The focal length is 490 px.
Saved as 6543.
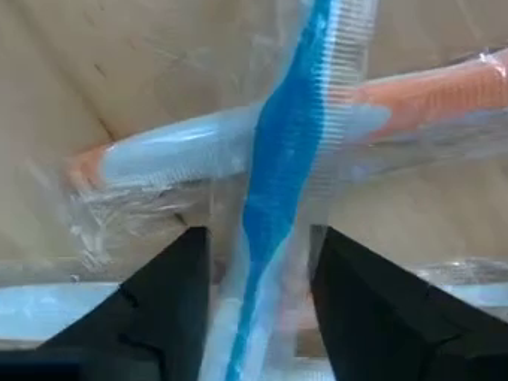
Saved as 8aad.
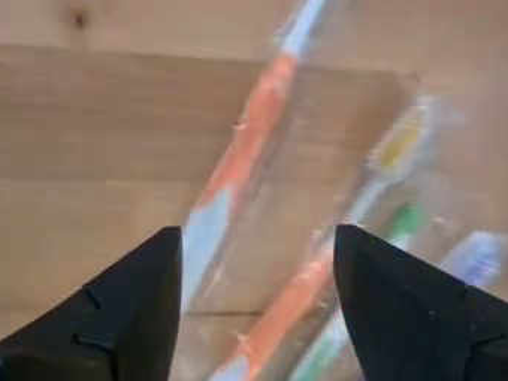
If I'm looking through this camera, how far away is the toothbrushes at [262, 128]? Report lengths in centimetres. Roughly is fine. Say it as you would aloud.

Eighteen centimetres.

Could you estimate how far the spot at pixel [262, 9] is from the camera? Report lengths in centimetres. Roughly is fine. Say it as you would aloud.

Seventeen centimetres.

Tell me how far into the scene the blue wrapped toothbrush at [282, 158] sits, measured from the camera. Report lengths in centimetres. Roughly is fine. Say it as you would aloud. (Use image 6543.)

Ten centimetres.

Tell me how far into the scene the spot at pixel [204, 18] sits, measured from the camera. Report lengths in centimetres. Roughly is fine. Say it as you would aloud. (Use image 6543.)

Ten centimetres.

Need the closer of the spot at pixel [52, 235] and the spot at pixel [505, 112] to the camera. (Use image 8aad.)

The spot at pixel [52, 235].

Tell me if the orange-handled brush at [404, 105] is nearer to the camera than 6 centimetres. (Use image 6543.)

Nope.

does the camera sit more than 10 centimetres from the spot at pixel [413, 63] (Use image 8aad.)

Yep.

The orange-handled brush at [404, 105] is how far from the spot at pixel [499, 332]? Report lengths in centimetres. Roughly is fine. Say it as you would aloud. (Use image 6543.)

Five centimetres.

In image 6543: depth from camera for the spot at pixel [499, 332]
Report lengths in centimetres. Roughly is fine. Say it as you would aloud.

Six centimetres.

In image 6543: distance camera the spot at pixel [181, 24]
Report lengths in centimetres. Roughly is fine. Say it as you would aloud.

Ten centimetres.

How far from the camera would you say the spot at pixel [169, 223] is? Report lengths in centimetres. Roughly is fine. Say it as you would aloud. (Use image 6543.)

Twelve centimetres.

